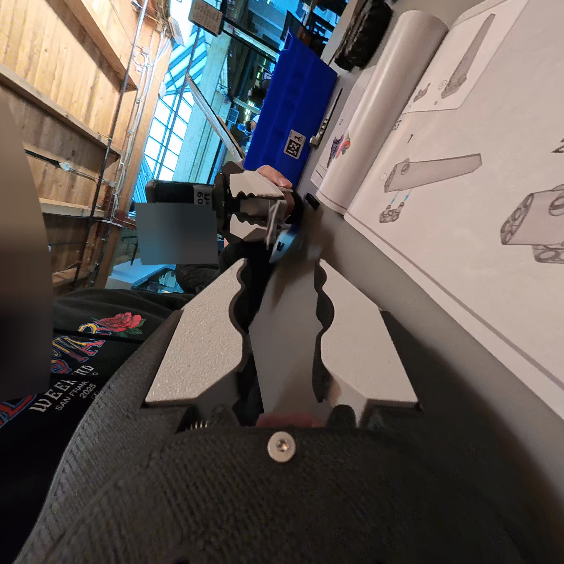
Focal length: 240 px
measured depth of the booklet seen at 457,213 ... 0.10 meters
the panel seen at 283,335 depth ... 0.26 meters
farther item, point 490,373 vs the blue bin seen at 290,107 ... the blue bin seen at 290,107
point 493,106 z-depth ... 0.10 meters
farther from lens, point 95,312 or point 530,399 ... point 95,312
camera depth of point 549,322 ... 0.06 meters
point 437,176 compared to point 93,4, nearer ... point 437,176
